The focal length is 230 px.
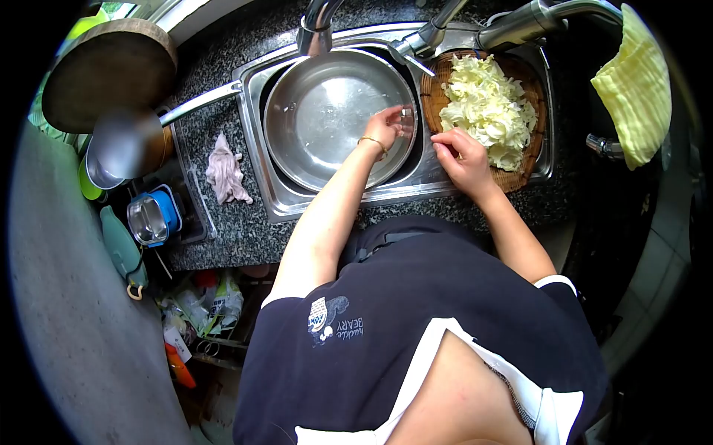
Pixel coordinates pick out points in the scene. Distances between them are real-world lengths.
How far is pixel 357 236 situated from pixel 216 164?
0.348 meters

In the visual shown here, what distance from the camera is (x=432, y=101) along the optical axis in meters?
0.372

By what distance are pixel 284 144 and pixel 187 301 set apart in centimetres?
100.2

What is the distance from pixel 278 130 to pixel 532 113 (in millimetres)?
578

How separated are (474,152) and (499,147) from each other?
17.8 centimetres

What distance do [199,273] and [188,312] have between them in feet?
0.801

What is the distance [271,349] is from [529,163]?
56.8cm

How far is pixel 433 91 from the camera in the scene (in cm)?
36.4

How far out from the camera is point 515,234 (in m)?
0.298

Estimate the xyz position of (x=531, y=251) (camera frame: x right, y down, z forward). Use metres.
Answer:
(0.274, 0.032, 0.292)

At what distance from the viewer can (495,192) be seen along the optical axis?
30.0 cm

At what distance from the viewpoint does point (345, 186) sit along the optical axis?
0.347 metres

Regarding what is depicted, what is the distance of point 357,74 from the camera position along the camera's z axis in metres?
0.399

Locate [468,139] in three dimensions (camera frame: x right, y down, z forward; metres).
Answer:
(0.152, -0.128, 0.277)

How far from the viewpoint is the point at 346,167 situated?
36.5cm

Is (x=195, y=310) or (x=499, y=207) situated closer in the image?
(x=499, y=207)

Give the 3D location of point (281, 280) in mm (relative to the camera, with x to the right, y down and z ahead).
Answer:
(-105, 65, 285)

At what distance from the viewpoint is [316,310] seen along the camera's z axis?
0.197 m

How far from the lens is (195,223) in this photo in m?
0.516
